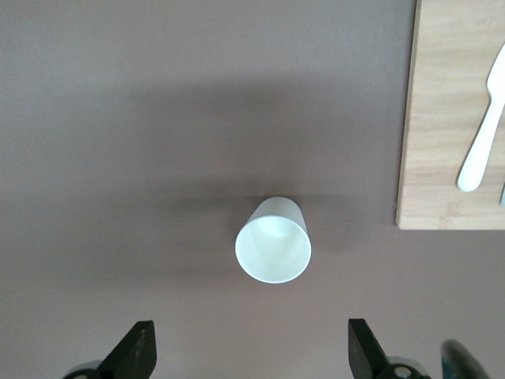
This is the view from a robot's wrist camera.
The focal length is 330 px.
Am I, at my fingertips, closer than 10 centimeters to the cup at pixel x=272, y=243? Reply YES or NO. NO
